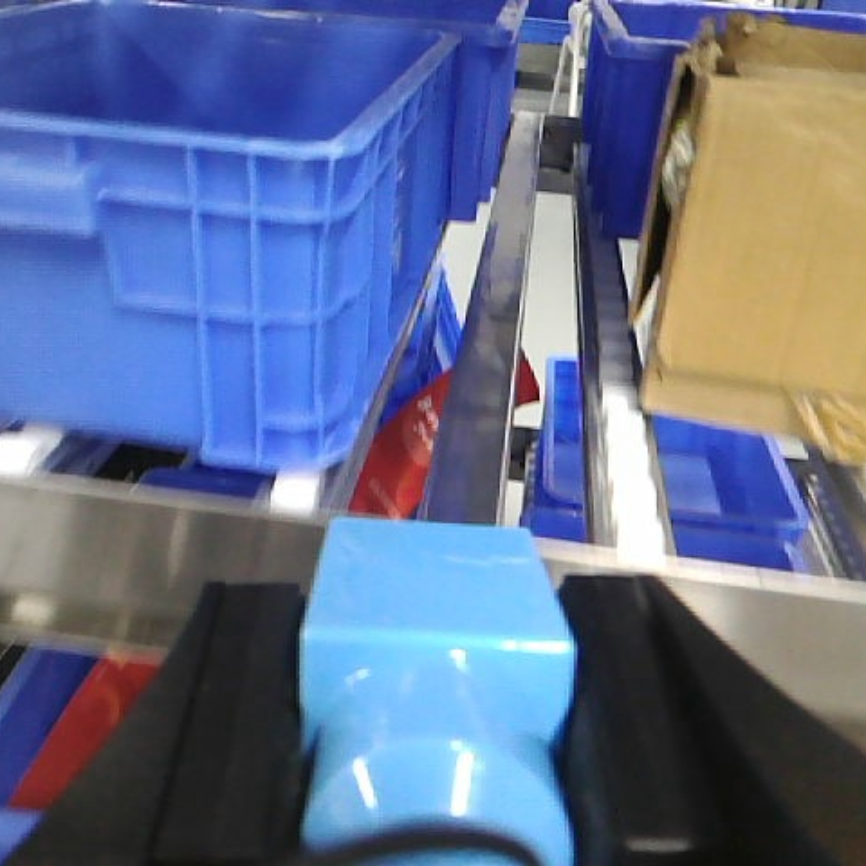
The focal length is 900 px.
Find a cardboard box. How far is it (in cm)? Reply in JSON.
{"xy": [834, 237], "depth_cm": 43.7}
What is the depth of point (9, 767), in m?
0.747
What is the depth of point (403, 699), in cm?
8.6
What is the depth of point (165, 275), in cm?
39.3
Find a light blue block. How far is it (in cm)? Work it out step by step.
Pixel: (437, 623)
Opposite edges: (299, 690), (572, 693)
Size in the image = sqrt((572 - 299)^2 + (693 - 690)^2) = 273 px
Real size: about 2.7 cm
Distance = focal length * real size / size in the image = 900 * 2.7 / 273 = 8.9 cm
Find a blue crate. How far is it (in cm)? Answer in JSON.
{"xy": [159, 217], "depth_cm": 37.9}
